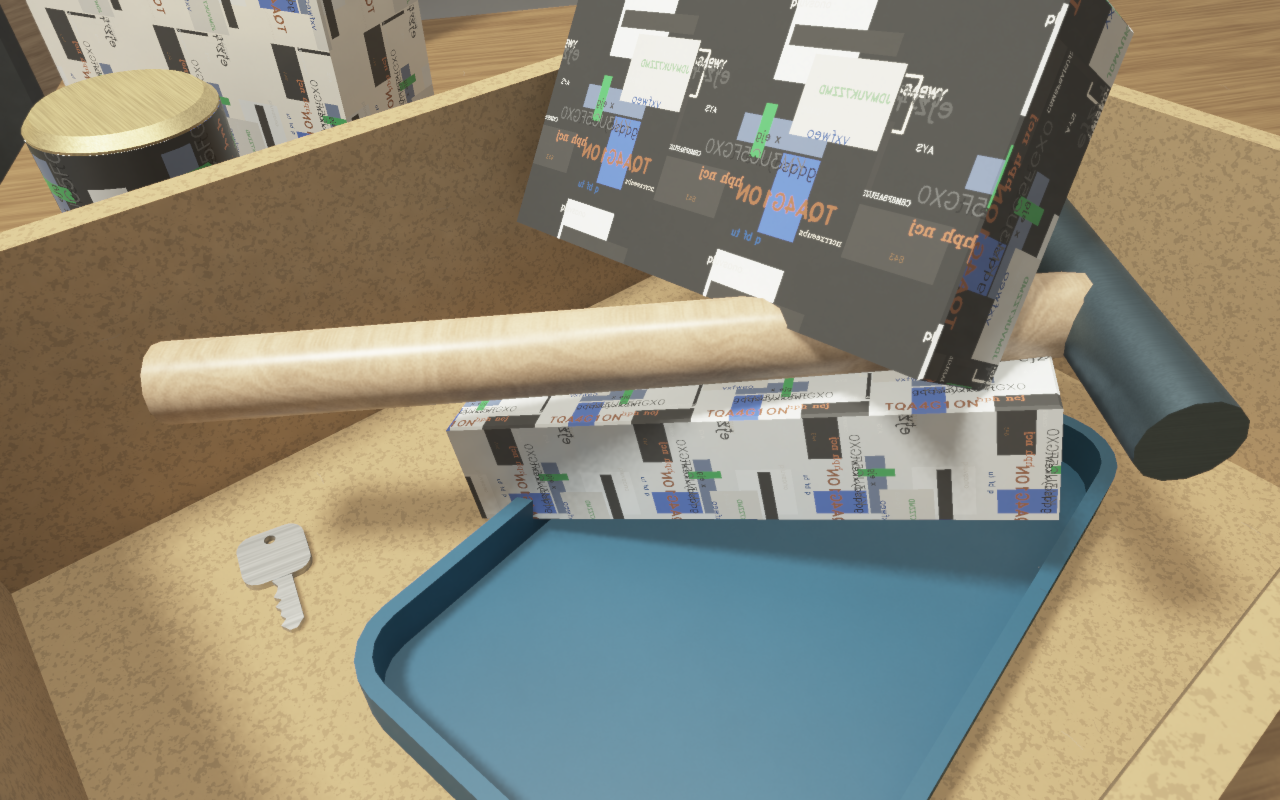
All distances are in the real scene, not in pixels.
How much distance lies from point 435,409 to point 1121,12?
0.679 meters

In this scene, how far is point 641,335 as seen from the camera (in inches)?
9.67

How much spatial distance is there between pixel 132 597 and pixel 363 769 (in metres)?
0.111

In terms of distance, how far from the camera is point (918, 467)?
0.255 m

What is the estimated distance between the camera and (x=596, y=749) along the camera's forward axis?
0.834 feet

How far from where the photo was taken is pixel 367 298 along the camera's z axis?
0.334 meters

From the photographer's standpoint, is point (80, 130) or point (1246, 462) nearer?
point (80, 130)

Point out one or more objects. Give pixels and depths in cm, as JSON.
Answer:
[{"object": "key", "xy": [277, 568], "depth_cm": 30.3}, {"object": "box", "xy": [775, 450], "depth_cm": 26.4}]

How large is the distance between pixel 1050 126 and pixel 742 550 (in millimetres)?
165

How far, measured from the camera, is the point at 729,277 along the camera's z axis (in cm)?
26.0

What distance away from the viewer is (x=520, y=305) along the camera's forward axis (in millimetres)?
389

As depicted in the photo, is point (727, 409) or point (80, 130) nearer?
point (727, 409)

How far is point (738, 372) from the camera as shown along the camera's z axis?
0.250m

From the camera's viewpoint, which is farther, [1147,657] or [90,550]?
[90,550]

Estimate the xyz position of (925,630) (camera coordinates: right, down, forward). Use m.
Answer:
(0.092, 0.075, 0.282)

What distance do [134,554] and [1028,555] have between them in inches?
12.45

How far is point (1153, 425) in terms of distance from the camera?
0.209 m

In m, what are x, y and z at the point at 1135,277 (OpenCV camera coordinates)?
(0.191, -0.047, 0.336)
